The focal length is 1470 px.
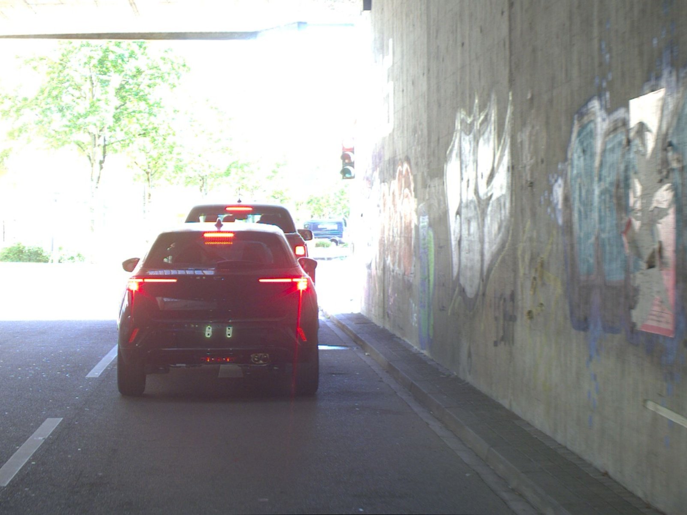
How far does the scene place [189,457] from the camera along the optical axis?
975 cm

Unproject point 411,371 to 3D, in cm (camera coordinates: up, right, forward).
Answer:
(-113, 68, 1467)

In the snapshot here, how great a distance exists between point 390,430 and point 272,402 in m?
1.94

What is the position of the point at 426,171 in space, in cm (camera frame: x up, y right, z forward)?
(99, 95, 1690)

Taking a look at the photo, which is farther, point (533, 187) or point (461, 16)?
point (461, 16)

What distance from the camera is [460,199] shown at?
47.2 feet

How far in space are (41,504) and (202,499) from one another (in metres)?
0.89

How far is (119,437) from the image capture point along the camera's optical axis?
1069 centimetres

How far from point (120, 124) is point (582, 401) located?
176 feet

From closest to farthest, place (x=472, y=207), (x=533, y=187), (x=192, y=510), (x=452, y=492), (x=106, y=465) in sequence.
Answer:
(x=192, y=510), (x=452, y=492), (x=106, y=465), (x=533, y=187), (x=472, y=207)

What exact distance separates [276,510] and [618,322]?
7.02 ft

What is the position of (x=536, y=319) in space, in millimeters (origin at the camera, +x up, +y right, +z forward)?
(-444, 1393, 10598)

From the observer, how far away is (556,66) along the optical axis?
9943mm

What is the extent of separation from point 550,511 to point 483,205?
5261 mm

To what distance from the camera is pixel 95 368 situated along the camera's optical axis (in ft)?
50.6

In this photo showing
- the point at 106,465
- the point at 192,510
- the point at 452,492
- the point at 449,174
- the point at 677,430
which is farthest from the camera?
the point at 449,174

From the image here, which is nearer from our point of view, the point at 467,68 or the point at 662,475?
the point at 662,475

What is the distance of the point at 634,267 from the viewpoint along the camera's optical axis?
795cm

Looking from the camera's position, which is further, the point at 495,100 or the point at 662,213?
the point at 495,100

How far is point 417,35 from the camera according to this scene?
57.4 feet

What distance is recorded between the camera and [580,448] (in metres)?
9.25

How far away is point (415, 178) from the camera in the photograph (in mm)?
18015

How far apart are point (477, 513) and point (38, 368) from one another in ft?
28.3
